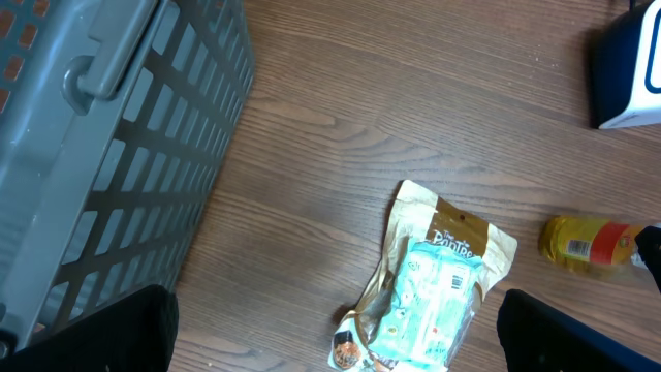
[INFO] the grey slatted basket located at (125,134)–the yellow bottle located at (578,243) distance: 0.405 m
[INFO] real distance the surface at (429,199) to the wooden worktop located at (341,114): 0.143 m
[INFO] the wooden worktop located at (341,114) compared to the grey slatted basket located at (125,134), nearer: the grey slatted basket
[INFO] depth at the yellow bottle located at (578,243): 0.340 m
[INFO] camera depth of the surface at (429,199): 0.379 m
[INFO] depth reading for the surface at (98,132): 0.139 m
